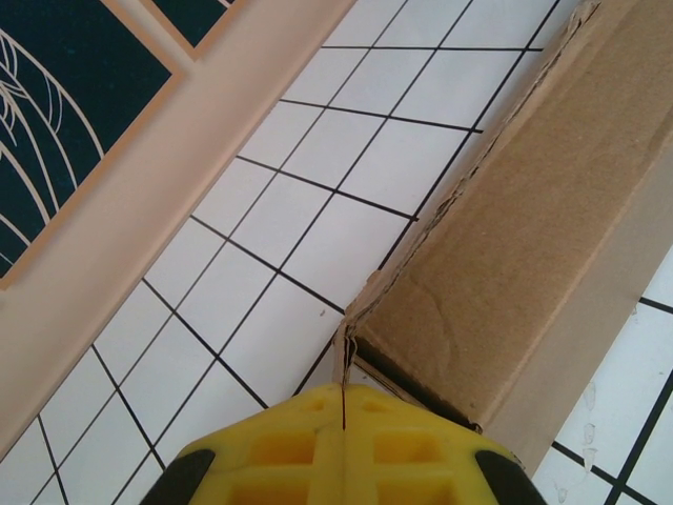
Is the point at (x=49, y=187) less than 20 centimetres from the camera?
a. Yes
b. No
b. No

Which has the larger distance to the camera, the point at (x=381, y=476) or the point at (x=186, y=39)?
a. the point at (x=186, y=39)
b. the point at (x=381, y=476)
a. the point at (x=186, y=39)

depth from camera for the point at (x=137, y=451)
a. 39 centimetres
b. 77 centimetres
a. 39 centimetres

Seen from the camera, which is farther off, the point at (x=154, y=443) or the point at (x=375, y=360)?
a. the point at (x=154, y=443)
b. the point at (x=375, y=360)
a. the point at (x=154, y=443)

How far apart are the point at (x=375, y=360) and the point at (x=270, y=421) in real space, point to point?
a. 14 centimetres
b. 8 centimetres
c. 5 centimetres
c. 5 centimetres

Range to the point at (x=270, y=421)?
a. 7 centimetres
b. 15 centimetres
a. 7 centimetres

